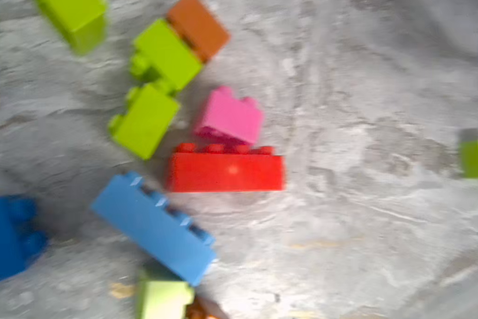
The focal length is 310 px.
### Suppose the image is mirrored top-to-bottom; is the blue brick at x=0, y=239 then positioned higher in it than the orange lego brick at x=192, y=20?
Yes.

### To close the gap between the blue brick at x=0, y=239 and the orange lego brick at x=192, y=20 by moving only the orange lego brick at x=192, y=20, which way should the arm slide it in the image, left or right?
Left.

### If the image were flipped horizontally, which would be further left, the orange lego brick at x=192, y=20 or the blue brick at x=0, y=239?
The orange lego brick.

